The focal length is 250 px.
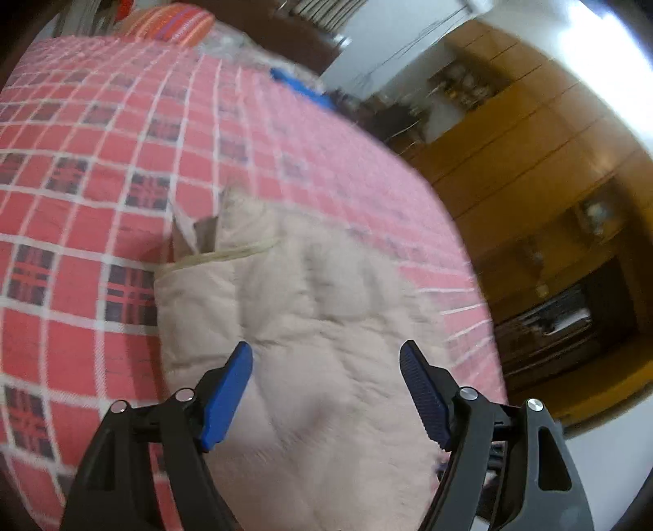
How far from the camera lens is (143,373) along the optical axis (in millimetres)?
110

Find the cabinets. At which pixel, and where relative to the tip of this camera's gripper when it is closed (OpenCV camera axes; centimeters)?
(531, 172), offset (143.7, -78.1, 108.3)

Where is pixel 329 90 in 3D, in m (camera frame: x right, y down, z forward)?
(0.025, -2.075, 2.209)

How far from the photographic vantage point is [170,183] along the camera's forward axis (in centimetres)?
17.9

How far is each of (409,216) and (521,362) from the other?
3.812 m

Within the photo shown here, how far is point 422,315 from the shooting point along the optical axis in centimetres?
32.8

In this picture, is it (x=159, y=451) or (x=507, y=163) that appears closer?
(x=159, y=451)

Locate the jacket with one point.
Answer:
[318,327]

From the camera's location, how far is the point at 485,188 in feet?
4.935

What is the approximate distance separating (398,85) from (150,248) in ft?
10.986

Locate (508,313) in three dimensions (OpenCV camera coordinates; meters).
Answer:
(1.529, 0.304, 1.708)

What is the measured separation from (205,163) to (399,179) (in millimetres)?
583

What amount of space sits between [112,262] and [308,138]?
1.267 ft

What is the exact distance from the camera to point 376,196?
1.528 feet

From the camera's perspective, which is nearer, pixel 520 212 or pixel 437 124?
pixel 520 212

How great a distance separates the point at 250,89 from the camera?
37.5cm

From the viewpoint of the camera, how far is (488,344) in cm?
60.6

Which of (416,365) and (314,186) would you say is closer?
(416,365)

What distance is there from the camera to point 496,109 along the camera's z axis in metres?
1.406
